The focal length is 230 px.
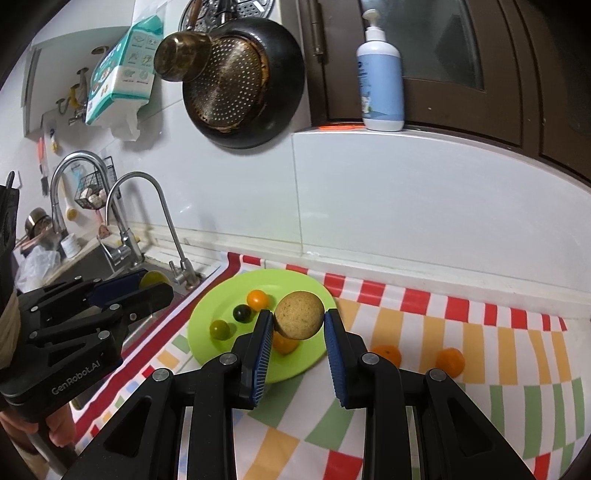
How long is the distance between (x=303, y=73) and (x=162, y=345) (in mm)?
441

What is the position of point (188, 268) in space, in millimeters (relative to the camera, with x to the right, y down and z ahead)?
(-216, 55, 422)

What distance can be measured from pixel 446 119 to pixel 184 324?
20.69 inches

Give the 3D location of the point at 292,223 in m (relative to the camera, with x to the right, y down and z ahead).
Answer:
(-0.005, -0.027, 0.384)

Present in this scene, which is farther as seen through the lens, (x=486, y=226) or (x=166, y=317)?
(x=166, y=317)

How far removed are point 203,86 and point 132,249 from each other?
483 mm

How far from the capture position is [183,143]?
39.5 cm

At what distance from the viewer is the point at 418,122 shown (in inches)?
10.96

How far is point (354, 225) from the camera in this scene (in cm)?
33.8

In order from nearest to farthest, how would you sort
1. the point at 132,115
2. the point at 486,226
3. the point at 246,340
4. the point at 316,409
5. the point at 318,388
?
the point at 246,340
the point at 316,409
the point at 318,388
the point at 486,226
the point at 132,115

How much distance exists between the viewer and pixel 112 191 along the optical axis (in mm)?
252

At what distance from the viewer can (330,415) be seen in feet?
0.62

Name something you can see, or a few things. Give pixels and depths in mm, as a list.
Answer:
- speckled tan fruit (299,314): 109 mm
- small orange fruit (257,298): 326 mm
- striped cloth (425,340): 255 mm

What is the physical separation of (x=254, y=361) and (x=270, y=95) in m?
0.29

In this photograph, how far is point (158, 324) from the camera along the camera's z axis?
1.059 feet

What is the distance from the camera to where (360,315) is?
0.32 meters

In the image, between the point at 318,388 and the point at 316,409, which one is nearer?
the point at 316,409

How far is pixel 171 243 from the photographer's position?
555 mm
